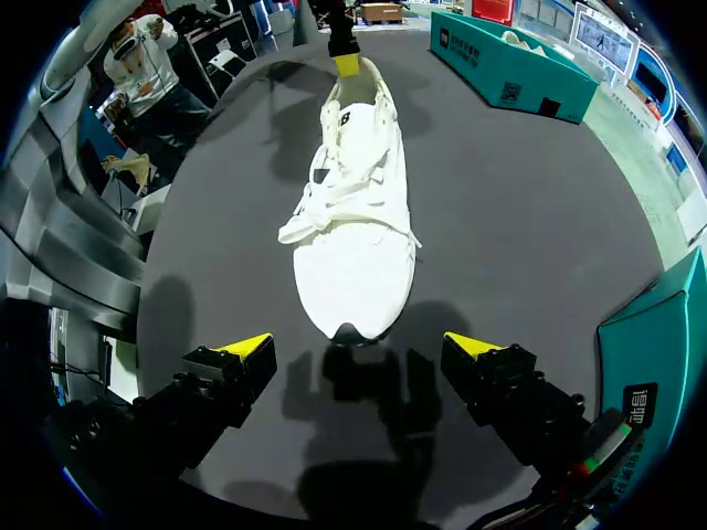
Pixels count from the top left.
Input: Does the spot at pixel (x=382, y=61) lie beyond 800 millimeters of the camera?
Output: No.
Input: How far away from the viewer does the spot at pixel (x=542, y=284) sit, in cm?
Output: The camera is 19.1 centimeters from the spot at pixel (x=542, y=284).
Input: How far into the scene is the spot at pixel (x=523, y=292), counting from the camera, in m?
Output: 0.193 meters or so.
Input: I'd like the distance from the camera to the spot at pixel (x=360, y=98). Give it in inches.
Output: About 7.9 inches from the camera.
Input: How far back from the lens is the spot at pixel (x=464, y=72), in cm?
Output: That's 35.5 centimeters.
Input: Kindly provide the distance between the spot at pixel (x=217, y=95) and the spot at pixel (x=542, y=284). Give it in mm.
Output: Estimated: 2101 millimeters.
